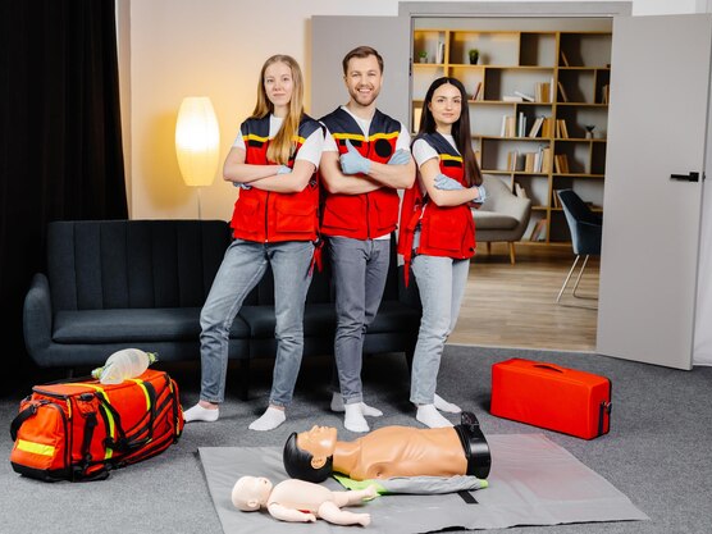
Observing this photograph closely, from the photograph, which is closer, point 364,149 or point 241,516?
point 241,516

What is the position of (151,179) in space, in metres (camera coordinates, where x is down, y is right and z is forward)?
(-0.53, -1.25, 5.71)

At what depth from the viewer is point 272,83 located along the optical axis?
3597 millimetres

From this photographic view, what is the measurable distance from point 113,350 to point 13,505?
1124 millimetres

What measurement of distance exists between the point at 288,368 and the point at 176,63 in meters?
2.60

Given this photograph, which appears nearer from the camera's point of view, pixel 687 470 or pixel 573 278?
pixel 687 470

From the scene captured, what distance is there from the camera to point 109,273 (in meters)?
4.46

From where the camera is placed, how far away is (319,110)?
5472 mm

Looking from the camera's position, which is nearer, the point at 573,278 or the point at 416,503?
the point at 416,503

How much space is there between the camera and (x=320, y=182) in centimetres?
372

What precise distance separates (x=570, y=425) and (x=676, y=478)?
1.81 feet

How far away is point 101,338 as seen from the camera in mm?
3976

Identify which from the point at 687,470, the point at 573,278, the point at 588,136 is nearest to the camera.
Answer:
the point at 687,470

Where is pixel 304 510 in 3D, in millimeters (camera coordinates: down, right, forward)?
(746, -159, 2846)

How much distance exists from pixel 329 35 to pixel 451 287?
2.17m

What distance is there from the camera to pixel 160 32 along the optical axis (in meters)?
5.58

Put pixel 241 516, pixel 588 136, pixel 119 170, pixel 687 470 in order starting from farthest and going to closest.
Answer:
pixel 588 136, pixel 119 170, pixel 687 470, pixel 241 516

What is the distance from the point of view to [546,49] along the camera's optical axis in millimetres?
9980

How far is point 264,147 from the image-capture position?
144 inches

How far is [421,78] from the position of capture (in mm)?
10046

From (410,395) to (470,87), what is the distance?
6.56 m

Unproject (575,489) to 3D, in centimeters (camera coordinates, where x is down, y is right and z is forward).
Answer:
(75, 74, 310)

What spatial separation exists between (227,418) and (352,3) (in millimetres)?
2718
